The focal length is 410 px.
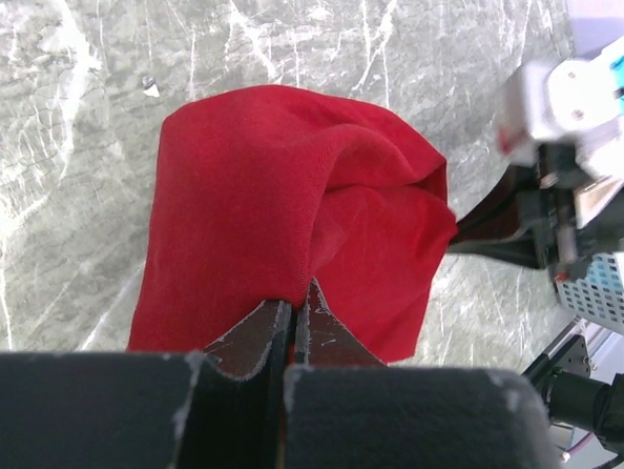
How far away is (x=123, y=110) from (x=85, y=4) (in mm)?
66

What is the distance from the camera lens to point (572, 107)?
176 mm

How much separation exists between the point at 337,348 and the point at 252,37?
0.291 metres

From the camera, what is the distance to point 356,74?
14.35 inches

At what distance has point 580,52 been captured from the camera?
0.589m

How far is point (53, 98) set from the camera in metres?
0.243

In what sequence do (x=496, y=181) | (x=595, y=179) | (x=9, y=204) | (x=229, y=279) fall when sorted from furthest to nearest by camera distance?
(x=496, y=181), (x=9, y=204), (x=595, y=179), (x=229, y=279)

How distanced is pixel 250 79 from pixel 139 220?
13.3 cm

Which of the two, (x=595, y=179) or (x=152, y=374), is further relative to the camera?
(x=595, y=179)

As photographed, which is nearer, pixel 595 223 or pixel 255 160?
pixel 255 160

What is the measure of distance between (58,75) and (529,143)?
0.263 metres

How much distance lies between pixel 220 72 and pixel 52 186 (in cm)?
13.6

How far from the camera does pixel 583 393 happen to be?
0.483 metres

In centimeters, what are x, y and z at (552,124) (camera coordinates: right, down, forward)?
(10.5, -4.8, 17.7)

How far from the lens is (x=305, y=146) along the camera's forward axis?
17.1 cm

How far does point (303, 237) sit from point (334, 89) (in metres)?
0.240

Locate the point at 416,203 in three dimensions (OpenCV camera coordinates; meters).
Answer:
(0.076, -0.023, 0.300)

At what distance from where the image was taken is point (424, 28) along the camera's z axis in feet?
1.353

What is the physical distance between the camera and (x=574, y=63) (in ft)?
0.595

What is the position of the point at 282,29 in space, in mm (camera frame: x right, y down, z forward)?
(-24, -162, 325)

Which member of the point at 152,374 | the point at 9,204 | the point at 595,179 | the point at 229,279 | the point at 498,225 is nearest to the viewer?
the point at 152,374

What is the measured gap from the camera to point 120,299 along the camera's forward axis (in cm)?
26.2

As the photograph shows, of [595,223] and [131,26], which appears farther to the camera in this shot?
[131,26]
